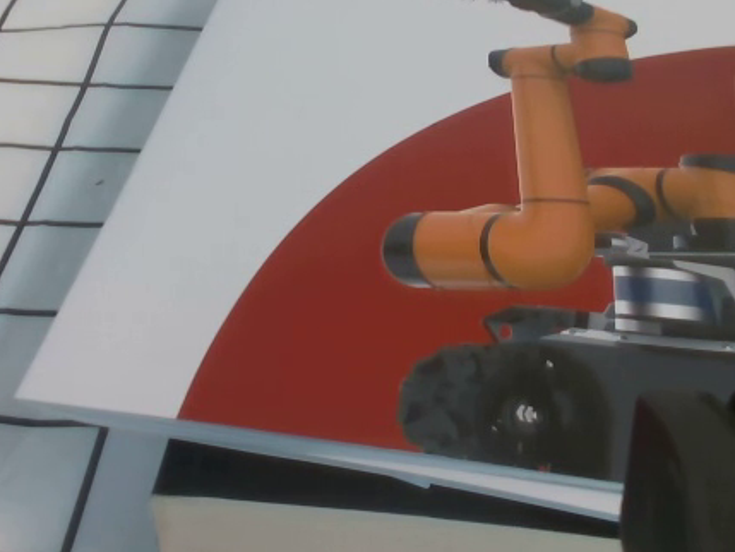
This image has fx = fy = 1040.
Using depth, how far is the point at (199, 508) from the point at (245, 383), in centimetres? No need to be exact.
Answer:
3 centimetres
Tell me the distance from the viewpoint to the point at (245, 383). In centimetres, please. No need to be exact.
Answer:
22 centimetres
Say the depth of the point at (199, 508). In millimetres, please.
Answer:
221 millimetres
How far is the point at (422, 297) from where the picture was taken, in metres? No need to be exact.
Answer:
0.23 metres
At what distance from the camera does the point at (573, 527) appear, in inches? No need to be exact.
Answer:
8 inches
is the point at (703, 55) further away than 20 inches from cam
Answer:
Nope
